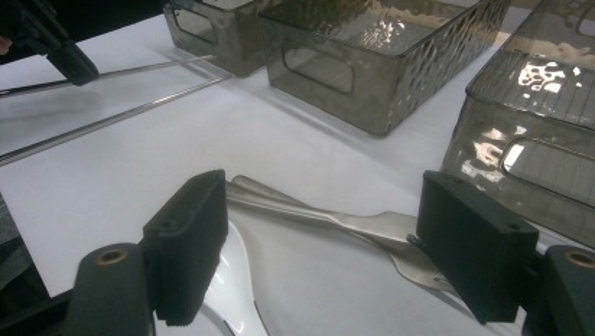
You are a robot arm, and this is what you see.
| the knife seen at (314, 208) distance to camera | 22.4 centimetres |
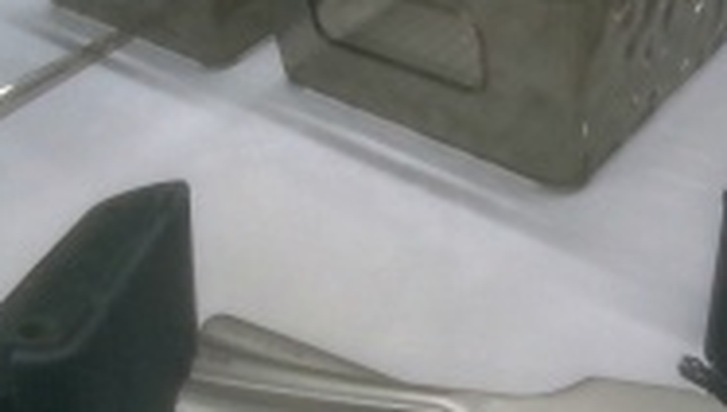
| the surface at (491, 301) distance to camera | 26.3 centimetres |
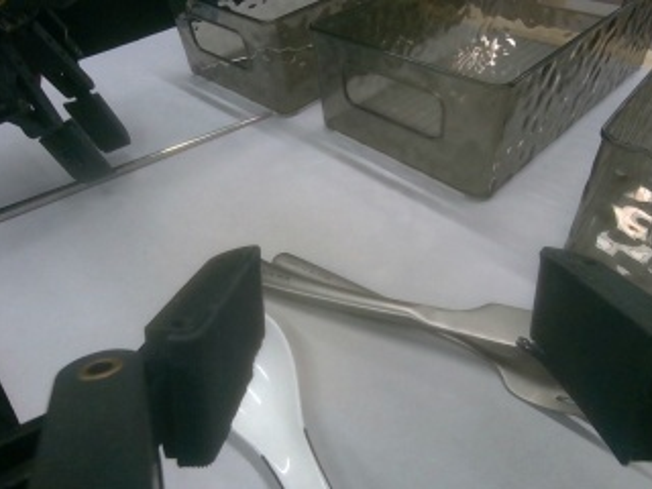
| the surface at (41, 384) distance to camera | 21.8 centimetres |
